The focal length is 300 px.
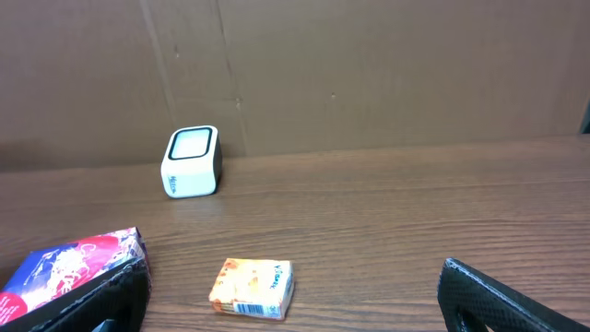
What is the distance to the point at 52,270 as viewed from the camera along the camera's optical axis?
29.4cm

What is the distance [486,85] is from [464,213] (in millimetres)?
298

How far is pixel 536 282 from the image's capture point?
0.960ft

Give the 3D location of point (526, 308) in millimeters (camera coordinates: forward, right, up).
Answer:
(63, 50, -30)

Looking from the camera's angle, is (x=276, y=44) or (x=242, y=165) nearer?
(x=276, y=44)

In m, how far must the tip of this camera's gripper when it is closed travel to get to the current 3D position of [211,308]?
0.255

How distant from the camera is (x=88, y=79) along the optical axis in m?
0.614

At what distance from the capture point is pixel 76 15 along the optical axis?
0.561m

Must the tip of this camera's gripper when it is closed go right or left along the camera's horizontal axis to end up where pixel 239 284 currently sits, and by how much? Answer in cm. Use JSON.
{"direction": "left", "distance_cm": 5.2}

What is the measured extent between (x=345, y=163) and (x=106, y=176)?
506 millimetres

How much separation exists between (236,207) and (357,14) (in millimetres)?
391

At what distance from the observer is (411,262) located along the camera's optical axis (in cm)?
33.4

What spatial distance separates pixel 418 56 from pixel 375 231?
34.6 centimetres

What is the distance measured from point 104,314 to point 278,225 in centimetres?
35.2

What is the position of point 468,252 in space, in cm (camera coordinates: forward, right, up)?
(33.8, 20.1, -9.9)

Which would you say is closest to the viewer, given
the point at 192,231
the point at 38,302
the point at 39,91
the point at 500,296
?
the point at 500,296

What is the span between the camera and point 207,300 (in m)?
0.316

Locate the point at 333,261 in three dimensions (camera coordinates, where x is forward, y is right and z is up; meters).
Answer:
(0.347, 0.048, -0.112)

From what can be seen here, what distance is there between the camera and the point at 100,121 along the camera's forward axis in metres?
0.655

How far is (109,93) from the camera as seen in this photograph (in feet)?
2.046

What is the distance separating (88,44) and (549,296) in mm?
798

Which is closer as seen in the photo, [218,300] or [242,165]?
[218,300]

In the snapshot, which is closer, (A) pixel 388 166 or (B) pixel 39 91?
(A) pixel 388 166

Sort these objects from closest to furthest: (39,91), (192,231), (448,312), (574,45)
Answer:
(448,312) < (192,231) < (574,45) < (39,91)

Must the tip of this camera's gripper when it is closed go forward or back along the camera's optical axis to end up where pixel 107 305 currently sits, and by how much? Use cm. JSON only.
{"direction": "back", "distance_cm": 2.0}

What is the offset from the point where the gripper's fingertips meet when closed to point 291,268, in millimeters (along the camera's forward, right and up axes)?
(218, 0, -74)

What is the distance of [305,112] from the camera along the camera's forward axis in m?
0.607
